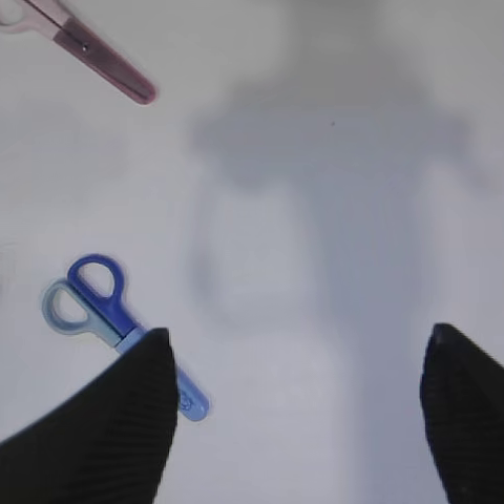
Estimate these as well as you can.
<question>Compared with the spot now at the image centre, does the blue scissors at (107, 320) slip out of the picture later or earlier when the camera turns right?</question>
<answer>earlier</answer>
<question>If you covered the right half of this photo with your hand, would most of the pink scissors at (44, 16) still be visible?</question>
<answer>yes</answer>
<question>Using screen coordinates where y increases downward, is the dy needed to move a cursor from the pink scissors at (44, 16) to the blue scissors at (107, 320) positive or negative?</question>
<answer>positive</answer>
<question>Suppose the image is a map with north at the bottom. Is the pink scissors at (44, 16) north of the blue scissors at (107, 320)?</question>
<answer>no</answer>
<question>Suppose a hand presses on the camera-view left side of the pink scissors at (44, 16) and shoves it sideways; will the pink scissors at (44, 16) go away from the gripper or toward the gripper?</question>
<answer>toward the gripper</answer>
